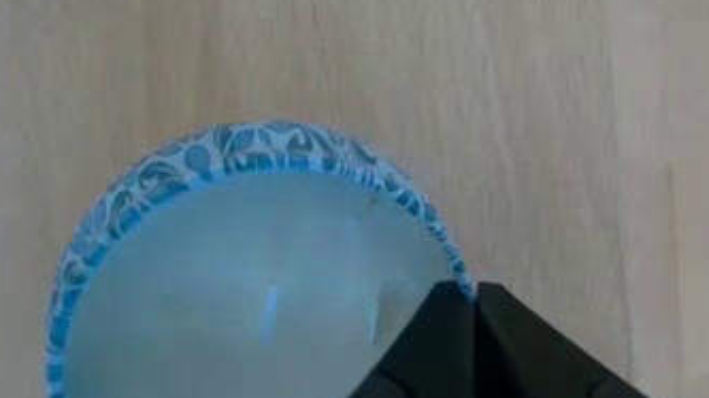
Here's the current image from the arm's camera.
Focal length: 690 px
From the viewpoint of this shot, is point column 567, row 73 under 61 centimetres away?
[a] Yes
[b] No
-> a
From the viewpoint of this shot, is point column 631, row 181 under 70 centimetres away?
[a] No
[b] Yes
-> b
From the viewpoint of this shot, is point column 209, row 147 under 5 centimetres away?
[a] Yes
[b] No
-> b
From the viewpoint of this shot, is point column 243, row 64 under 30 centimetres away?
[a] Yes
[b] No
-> a
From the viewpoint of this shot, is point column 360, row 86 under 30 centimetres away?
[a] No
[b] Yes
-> b
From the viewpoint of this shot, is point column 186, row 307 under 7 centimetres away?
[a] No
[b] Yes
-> a
